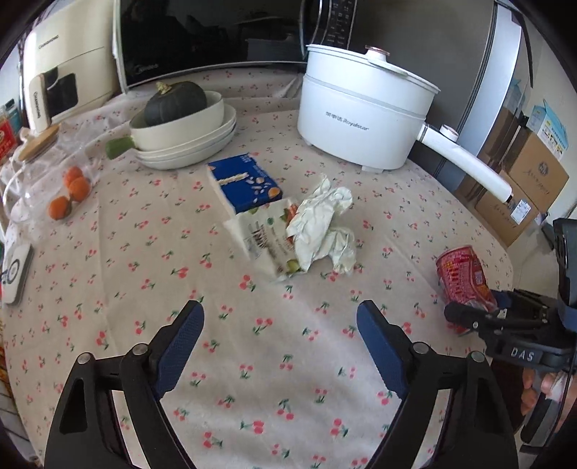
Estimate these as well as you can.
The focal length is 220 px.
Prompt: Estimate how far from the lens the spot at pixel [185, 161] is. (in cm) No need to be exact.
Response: Close to 27 cm.

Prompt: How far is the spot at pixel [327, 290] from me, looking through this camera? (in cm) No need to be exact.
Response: It's about 19 cm away.

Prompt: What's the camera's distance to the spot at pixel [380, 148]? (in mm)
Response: I'd estimate 289 mm.

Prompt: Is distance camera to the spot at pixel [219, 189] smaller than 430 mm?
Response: yes

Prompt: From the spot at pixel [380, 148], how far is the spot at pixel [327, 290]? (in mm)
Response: Around 237 mm, point to point.

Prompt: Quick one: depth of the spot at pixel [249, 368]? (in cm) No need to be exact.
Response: About 15 cm from the camera.

